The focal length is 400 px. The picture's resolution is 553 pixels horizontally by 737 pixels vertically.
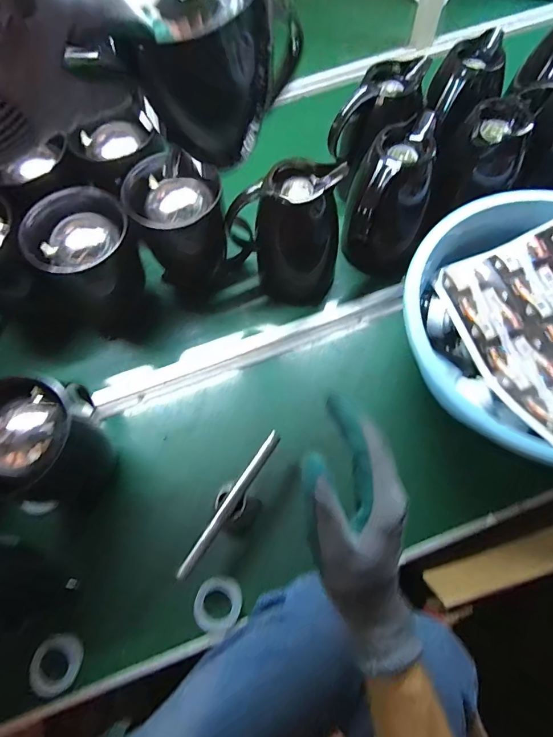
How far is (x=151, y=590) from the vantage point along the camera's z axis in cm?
52.6

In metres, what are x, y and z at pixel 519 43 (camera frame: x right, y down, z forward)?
(0.500, -0.671, 0.829)

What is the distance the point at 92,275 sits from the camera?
591 mm

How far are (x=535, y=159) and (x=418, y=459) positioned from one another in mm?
493

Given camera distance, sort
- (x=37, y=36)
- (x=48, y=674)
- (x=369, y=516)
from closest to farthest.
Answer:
(x=37, y=36) < (x=369, y=516) < (x=48, y=674)

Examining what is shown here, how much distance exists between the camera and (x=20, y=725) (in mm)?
461

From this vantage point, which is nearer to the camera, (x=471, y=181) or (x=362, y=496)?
(x=362, y=496)

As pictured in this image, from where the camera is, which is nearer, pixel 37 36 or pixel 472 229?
pixel 37 36

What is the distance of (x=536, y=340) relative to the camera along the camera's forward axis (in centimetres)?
54.1

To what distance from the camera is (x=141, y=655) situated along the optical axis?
1.636 feet

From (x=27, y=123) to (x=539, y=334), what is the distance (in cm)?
59.4

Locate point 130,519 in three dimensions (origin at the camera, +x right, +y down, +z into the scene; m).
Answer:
(-0.200, 0.206, 0.551)

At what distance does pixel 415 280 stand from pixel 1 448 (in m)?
0.521

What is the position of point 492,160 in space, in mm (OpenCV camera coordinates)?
(308, -297, 575)

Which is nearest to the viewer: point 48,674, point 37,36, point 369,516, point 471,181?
point 37,36

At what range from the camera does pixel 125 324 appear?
653mm

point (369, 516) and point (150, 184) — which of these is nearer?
point (369, 516)

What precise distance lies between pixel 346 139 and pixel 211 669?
0.771 m

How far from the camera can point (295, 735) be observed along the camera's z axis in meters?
0.420

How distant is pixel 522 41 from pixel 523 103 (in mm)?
468

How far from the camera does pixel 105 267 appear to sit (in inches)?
23.22

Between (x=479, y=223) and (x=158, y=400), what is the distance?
53.0 cm

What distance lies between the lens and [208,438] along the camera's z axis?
0.594 m
